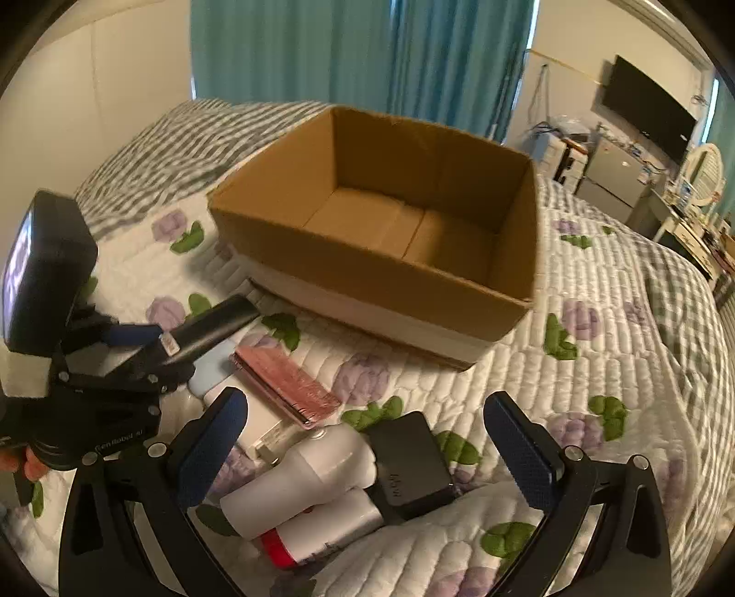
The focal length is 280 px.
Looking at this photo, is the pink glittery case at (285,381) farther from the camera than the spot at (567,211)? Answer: nope
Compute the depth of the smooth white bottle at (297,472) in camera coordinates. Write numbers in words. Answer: one hundred forty millimetres
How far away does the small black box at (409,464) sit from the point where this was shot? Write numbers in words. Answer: one hundred fifty-two millimetres
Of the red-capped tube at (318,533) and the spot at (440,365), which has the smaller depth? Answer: the red-capped tube at (318,533)
